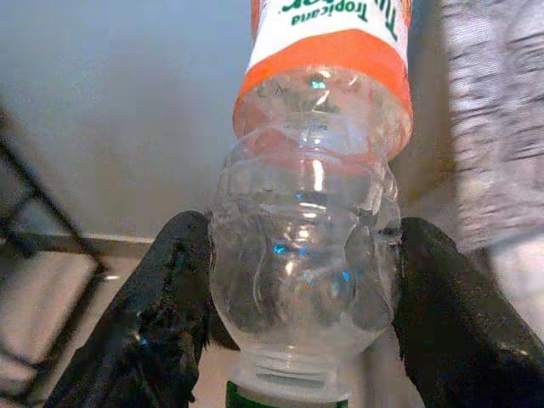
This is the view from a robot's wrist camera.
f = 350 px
**how far is point (253,70) from the bottle at (314,213) in real life
No need to be exact.**
Approximately 4 cm.

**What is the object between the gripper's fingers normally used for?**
It is normally used for holding a drink.

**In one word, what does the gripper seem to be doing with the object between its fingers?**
Grasping

**is the camera less than 30 cm away from point (515,205)
Return a boolean.**
True

**Tell me the distance between the camera and the bottle at (314,213). No need to be exact.**
Approximately 8 cm.

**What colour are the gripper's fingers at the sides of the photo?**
The gripper's fingers are black.

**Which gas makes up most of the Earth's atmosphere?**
Mostly nitrogen gas

